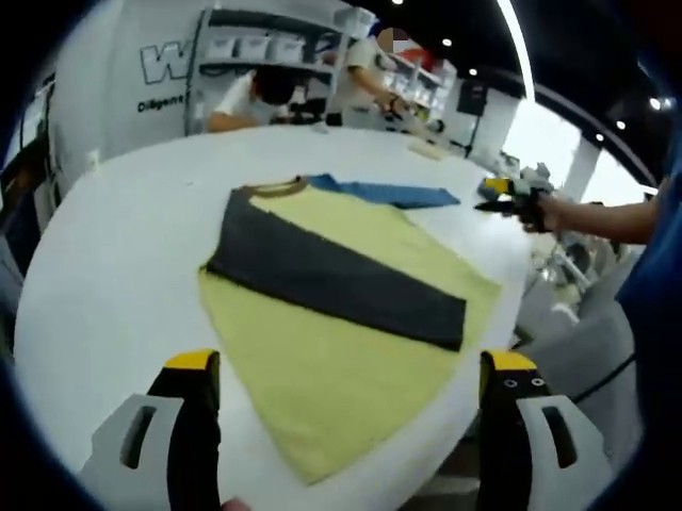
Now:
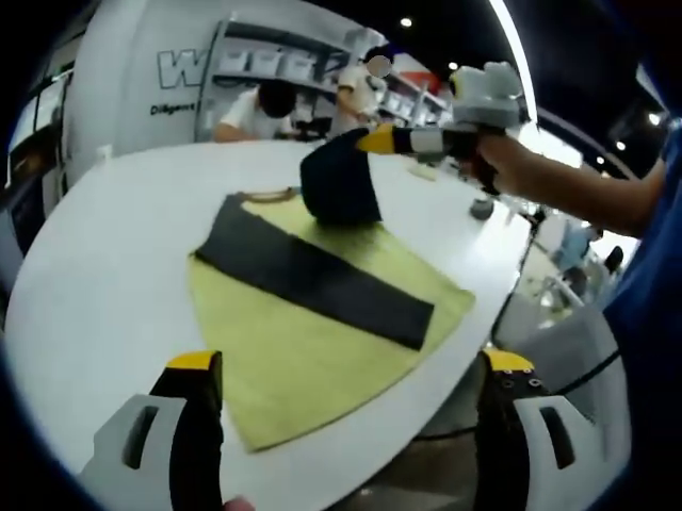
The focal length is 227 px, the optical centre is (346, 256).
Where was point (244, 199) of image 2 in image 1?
[251, 194]
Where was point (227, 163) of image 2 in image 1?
[226, 154]
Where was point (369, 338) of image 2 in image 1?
[407, 344]
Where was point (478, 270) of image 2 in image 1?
[498, 257]
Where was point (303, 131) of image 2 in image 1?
[297, 114]
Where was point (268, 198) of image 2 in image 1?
[276, 190]
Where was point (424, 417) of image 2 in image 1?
[466, 420]
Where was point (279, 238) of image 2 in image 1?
[297, 237]
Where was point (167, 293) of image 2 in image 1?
[179, 315]
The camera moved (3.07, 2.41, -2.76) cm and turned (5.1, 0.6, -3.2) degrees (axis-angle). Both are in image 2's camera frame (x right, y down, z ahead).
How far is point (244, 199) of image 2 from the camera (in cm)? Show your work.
Same point in image 1: (251, 194)
Lens distortion: too large to triangulate
Depth by eye ~ 41.2 cm
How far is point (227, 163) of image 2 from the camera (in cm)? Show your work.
Same point in image 1: (226, 154)
Lens distortion: too large to triangulate
Depth by eye ~ 60.2 cm
